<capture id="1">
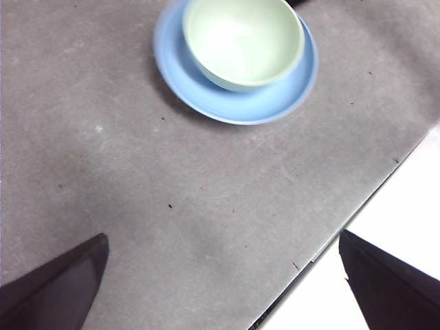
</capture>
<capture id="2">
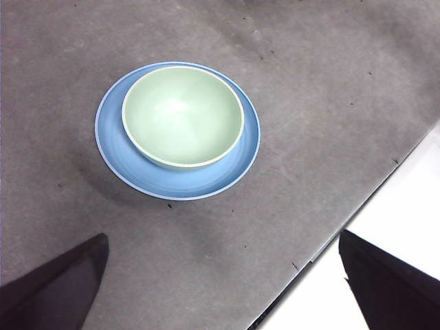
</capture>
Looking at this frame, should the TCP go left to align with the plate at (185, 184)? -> yes
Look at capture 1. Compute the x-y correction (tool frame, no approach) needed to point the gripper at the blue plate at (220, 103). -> left by 0.3 inches, up by 0.0 inches
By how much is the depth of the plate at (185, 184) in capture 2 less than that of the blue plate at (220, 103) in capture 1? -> 2.5 inches
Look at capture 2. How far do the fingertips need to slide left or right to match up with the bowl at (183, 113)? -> left by 2.2 inches
